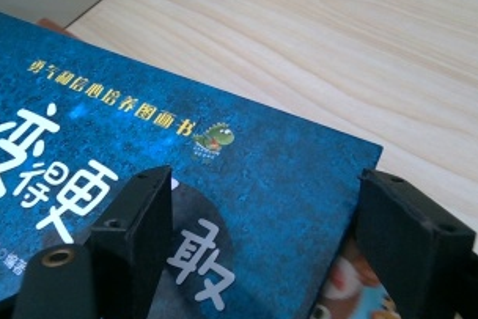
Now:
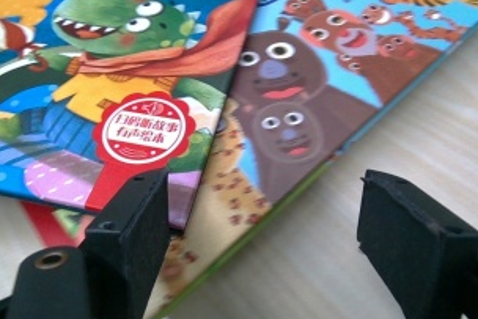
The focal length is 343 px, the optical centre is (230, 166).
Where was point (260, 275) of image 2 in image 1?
out of view
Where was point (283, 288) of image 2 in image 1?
out of view
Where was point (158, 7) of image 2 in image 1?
out of view
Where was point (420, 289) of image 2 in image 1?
on the gripper
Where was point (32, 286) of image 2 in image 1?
on the gripper
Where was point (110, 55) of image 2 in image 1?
out of view
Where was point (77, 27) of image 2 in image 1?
out of view
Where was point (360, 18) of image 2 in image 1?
out of view
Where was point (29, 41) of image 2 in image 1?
out of view
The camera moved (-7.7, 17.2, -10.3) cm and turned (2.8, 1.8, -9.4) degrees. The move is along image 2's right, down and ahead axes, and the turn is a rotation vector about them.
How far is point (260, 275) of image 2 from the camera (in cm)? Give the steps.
Same point in image 1: out of view, so can't triangulate
Depth by eye ≈ 13.6 cm
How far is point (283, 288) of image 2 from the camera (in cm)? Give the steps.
Same point in image 1: out of view, so can't triangulate
Depth by eye ≈ 13.3 cm
